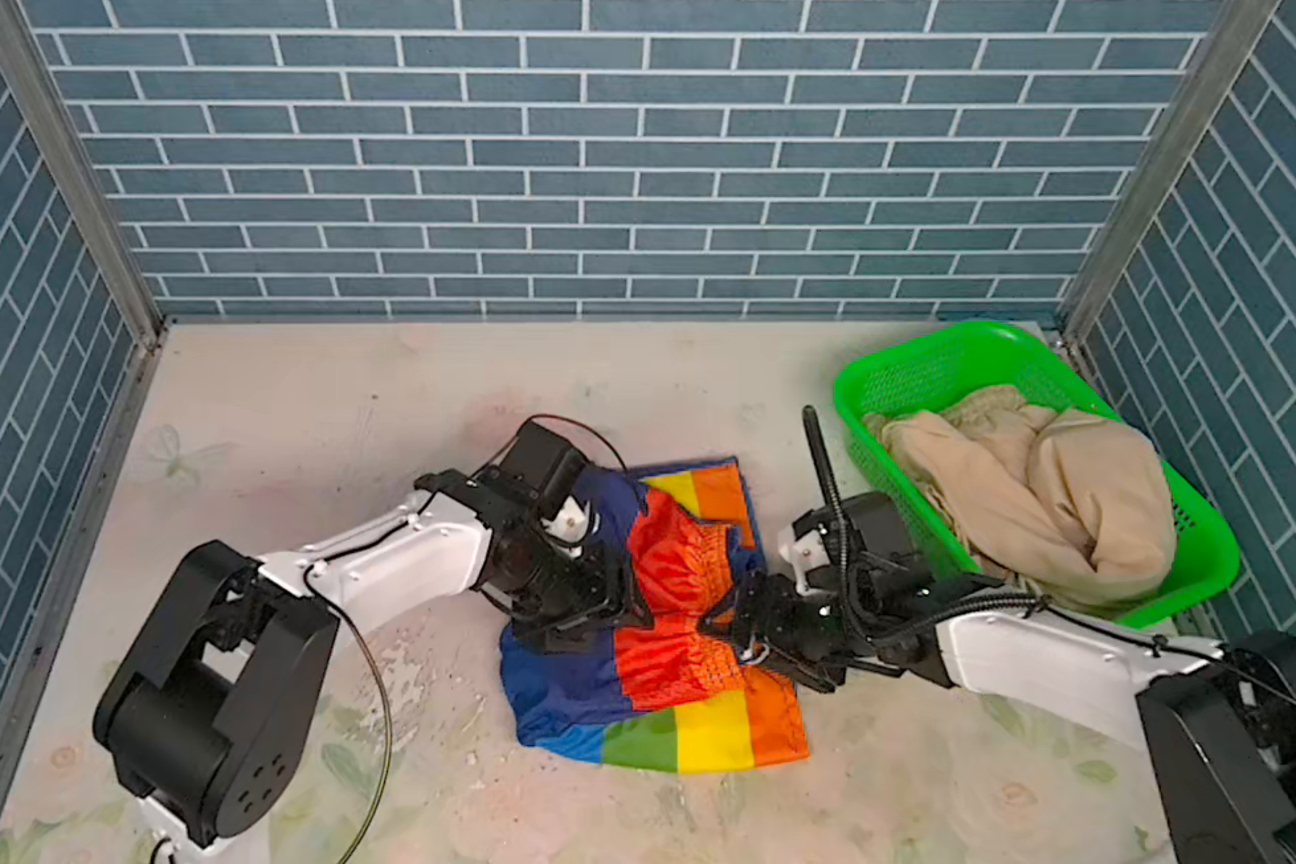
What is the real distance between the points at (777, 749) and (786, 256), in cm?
59.7
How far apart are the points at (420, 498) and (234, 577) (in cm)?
16.0
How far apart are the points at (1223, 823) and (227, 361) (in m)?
1.103
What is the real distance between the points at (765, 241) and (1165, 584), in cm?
55.9
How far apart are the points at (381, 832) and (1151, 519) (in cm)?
76.9
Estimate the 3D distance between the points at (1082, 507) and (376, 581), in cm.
70.9
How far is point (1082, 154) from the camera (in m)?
1.090
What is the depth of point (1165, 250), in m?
1.103
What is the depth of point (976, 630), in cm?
63.2
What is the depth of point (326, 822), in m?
0.851
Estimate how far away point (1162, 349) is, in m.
1.109
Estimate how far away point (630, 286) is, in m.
1.245
